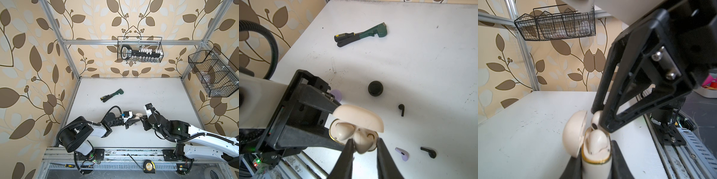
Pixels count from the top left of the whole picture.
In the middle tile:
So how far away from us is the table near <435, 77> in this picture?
0.295 m

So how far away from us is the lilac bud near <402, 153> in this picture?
0.247 m

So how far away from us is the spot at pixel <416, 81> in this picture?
0.306 m

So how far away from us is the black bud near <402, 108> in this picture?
0.281 m

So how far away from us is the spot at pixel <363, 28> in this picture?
0.466 m

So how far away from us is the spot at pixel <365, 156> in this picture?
0.272 m

